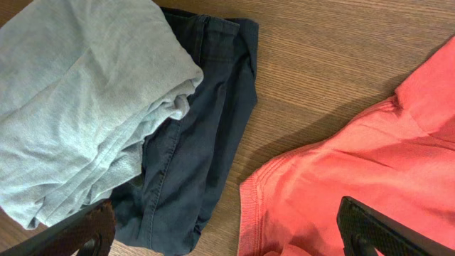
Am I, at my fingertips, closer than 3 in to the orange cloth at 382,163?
No.
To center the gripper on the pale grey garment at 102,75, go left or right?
Going by the photo, left.
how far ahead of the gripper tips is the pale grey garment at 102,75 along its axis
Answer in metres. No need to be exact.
Approximately 0.11 m.
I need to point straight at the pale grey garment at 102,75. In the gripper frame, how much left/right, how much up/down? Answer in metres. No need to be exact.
Shift 0.10 m left and 0.03 m up.
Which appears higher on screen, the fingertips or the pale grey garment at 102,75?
In the photo, the pale grey garment at 102,75 appears higher than the fingertips.
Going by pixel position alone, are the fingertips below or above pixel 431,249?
In the picture, the fingertips are above pixel 431,249.
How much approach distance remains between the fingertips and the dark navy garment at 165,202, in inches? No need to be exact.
3 in.
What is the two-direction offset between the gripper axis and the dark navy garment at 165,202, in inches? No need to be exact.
Move the gripper 2 in left and 3 in down.
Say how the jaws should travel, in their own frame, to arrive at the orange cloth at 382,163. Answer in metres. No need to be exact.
Using the gripper's own axes, the move from the fingertips to the orange cloth at 382,163 is 0.14 m right, 0.05 m down and 0.11 m forward.
